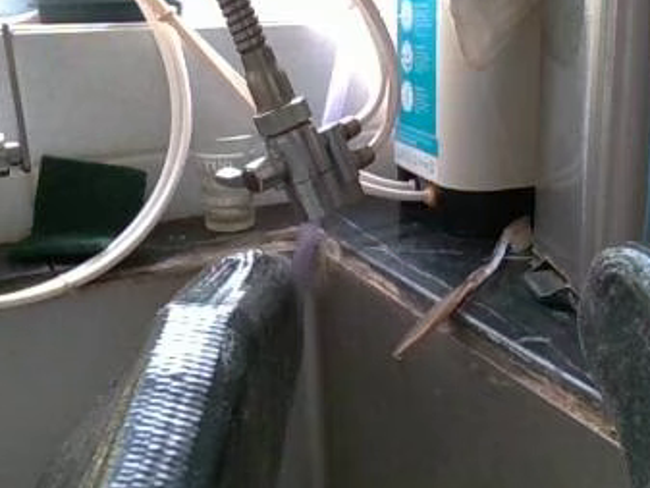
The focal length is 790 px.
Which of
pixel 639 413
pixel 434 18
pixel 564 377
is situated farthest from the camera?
pixel 434 18

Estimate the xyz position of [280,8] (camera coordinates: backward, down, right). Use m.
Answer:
(-0.505, -0.153, -0.028)

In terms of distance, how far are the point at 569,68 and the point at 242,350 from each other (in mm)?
304

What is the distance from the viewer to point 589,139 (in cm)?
32.3

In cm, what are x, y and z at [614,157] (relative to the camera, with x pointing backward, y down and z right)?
(-31.5, -3.6, 12.1)

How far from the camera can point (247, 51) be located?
33.0cm

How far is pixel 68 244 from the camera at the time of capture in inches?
17.65

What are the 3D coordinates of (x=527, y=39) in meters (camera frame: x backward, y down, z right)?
(-0.386, -0.104, 0.103)

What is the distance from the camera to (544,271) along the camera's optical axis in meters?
0.377

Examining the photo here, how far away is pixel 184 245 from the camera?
0.470 meters

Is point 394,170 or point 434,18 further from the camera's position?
point 394,170

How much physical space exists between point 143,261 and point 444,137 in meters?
0.186

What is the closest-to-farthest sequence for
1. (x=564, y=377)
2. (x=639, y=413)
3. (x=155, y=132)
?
1. (x=639, y=413)
2. (x=564, y=377)
3. (x=155, y=132)

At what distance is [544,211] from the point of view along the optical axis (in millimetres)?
378

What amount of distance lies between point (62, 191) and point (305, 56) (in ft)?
0.553

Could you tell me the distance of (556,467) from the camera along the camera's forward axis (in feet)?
0.954

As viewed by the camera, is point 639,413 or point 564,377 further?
point 564,377

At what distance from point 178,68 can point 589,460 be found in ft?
1.073

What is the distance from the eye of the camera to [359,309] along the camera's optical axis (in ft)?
1.419

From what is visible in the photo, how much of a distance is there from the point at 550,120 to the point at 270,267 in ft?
0.986

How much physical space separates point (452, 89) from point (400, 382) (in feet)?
0.533

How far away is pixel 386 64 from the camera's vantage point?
1.294 ft

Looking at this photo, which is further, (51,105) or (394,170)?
(394,170)
